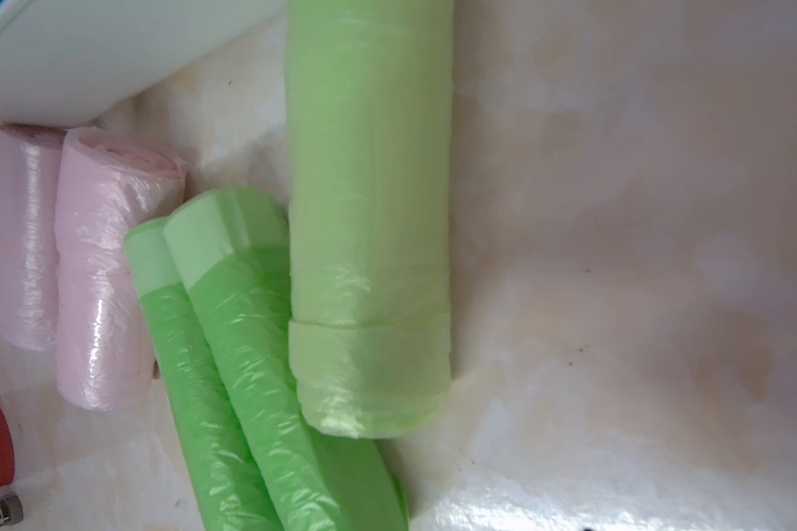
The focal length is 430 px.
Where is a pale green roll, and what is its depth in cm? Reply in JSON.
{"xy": [371, 4], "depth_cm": 11.3}
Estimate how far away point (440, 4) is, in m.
0.120
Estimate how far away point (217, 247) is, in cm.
16.4
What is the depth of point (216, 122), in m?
0.213
